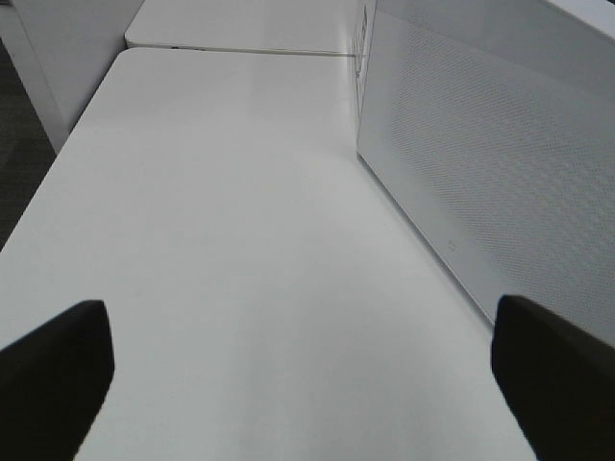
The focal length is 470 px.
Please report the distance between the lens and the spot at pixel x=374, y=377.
The spot at pixel x=374, y=377 lies at roughly 359 millimeters from the camera.
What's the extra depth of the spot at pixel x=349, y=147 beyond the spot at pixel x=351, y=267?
Subtracting the depth of the spot at pixel x=351, y=267 from that of the spot at pixel x=349, y=147 gives 112 millimeters.
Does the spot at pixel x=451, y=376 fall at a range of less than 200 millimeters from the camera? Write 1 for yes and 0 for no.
0
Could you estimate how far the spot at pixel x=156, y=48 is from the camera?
From the lens, the spot at pixel x=156, y=48 is about 681 millimeters away.
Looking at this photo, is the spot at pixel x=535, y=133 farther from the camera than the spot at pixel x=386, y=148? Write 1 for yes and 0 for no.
0
